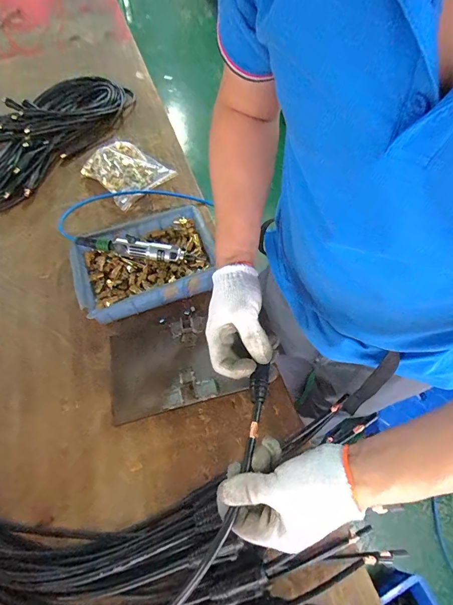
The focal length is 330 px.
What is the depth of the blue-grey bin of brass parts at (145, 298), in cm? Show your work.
Edge pixels: (73, 285), (212, 240)
Physical span ~ 33.0 cm
Span in the image = sqrt((212 - 73)**2 + (285 - 240)**2) = 146 px
Depth = focal length * physical span / span in the image = 330 * 33.0 / 146 = 74.6 cm
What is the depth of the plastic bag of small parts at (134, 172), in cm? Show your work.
Edge pixels: (80, 170), (177, 173)
Physical span ~ 27.7 cm
Span in the image = sqrt((177 - 80)**2 + (173 - 170)**2) = 97 px
Depth = focal length * physical span / span in the image = 330 * 27.7 / 97 = 94.2 cm
